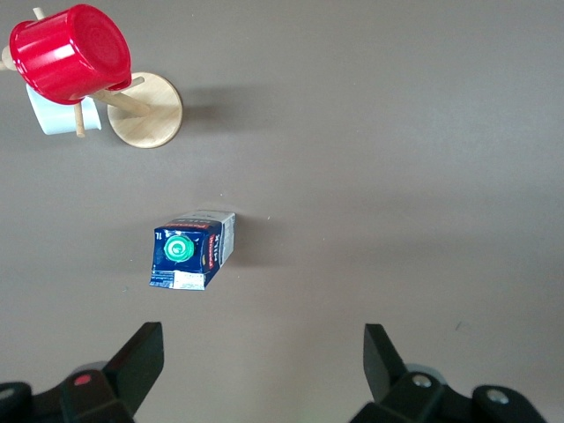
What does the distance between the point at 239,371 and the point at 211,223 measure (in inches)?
13.35

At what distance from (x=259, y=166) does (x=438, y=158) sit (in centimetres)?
31.3

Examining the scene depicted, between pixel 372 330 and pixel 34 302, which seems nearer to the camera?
pixel 372 330

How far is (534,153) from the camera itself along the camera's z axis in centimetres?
59.2

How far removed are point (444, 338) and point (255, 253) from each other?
0.393 metres

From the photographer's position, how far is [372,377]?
13.5 cm

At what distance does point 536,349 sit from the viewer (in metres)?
0.644

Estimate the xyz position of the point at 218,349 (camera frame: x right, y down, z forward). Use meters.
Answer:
(-0.127, 0.255, 0.646)

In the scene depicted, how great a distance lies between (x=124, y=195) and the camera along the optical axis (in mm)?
605

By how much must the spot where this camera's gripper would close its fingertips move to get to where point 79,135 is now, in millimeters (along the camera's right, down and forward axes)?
(-208, -147, 196)

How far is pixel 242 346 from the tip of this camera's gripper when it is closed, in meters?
0.520

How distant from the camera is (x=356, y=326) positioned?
0.638 meters

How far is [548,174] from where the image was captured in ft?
1.959

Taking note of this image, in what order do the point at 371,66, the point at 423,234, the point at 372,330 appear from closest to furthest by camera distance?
the point at 372,330 → the point at 371,66 → the point at 423,234

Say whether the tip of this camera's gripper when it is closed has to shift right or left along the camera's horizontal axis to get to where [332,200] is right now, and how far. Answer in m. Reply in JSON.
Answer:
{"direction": "right", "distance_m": 0.095}

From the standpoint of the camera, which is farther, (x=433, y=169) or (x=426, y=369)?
(x=426, y=369)

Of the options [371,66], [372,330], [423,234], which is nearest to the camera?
[372,330]

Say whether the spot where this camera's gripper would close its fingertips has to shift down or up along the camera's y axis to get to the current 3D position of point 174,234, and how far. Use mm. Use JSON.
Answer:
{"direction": "up", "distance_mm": 38}

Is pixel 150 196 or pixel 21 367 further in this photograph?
pixel 21 367

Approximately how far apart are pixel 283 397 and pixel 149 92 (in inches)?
23.96

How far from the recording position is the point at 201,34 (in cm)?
56.7

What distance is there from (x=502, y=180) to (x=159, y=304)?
2.164 ft

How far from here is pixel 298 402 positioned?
0.662 m

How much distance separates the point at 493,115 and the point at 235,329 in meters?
0.598

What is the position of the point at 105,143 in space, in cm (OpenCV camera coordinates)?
(-31.4, -12.6, 59.3)

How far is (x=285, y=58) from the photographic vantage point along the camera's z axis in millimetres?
572

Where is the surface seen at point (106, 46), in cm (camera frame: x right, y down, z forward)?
(-16.2, -15.3, 30.7)
